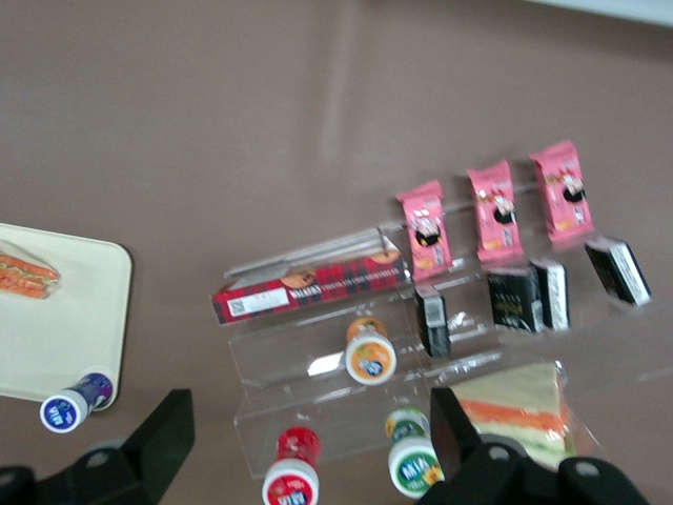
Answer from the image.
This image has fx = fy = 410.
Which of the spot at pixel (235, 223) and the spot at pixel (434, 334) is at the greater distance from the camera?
The spot at pixel (235, 223) lies farther out.
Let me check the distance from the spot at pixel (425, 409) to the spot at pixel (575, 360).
Around 292 millimetres.
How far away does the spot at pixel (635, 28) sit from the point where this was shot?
It's 561 millimetres away.
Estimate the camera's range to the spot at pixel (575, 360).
615 millimetres or so.
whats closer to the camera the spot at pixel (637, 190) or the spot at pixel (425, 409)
The closer one is the spot at pixel (425, 409).
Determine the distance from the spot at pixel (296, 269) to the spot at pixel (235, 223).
About 130 millimetres, straight-line.
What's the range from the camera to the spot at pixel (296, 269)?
Its depth is about 543 millimetres.
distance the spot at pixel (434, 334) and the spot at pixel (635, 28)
It comes to 516 millimetres.
